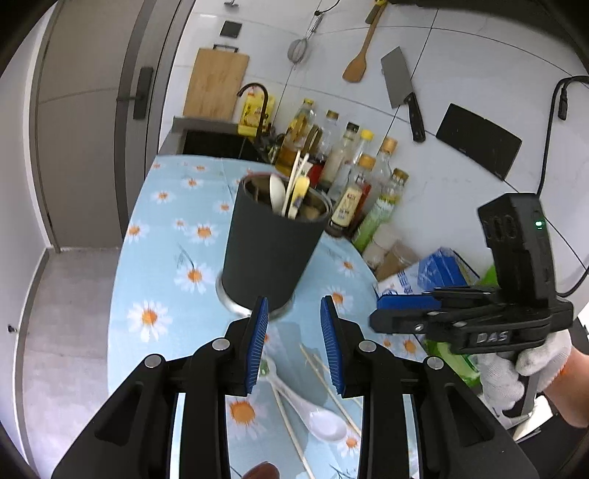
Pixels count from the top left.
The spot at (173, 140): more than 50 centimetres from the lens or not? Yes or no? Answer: Yes.
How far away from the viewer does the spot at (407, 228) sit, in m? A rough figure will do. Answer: The spot at (407, 228) sits about 0.45 metres away.
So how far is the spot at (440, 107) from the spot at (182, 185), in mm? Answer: My estimate is 615 millimetres.
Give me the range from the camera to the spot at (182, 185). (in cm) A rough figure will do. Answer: Somewhere near 49 centimetres.
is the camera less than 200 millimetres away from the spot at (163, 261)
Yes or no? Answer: No.
